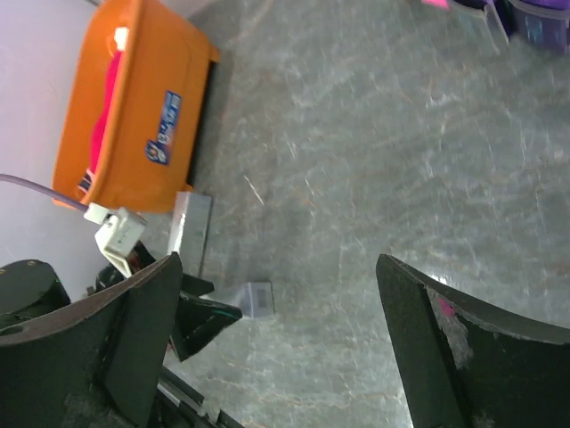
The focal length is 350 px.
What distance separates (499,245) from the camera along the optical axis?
0.928ft

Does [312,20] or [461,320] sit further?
[312,20]

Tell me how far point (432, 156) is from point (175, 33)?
0.460 m

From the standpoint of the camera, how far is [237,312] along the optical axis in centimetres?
40.4

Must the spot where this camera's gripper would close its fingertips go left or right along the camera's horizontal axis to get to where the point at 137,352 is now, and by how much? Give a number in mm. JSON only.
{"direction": "left", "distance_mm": 42}

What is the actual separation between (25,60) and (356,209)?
0.707 metres

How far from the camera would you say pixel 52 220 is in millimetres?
713

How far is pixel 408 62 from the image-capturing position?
1.212 ft

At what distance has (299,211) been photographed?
44.0 centimetres

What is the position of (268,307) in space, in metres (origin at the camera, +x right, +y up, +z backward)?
(-0.019, -0.116, -0.438)

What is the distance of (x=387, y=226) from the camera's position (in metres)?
0.354

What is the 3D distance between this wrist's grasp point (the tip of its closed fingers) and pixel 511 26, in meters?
0.223

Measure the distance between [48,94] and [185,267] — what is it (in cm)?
47.9

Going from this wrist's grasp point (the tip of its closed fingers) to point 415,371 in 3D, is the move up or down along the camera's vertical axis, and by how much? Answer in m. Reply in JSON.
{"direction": "down", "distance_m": 0.028}

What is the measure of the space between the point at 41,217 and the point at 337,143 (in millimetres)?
628

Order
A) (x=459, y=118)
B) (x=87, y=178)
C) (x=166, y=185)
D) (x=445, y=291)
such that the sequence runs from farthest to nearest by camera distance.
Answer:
1. (x=87, y=178)
2. (x=166, y=185)
3. (x=459, y=118)
4. (x=445, y=291)

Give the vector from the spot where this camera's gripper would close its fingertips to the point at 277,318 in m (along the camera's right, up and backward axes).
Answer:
(-0.006, -0.109, -0.286)

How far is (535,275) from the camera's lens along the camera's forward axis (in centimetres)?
26.3

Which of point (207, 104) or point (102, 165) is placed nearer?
point (102, 165)

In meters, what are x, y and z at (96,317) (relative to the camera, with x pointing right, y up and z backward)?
(-0.045, -0.025, -0.083)

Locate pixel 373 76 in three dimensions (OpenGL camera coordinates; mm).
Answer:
(103, 159, -398)

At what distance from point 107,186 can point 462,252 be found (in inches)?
18.55

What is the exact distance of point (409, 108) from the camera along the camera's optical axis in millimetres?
360

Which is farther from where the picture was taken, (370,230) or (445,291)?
(370,230)

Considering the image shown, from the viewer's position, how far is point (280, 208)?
466 mm

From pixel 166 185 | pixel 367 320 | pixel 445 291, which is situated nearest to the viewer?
pixel 445 291

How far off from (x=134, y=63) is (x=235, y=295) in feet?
1.209
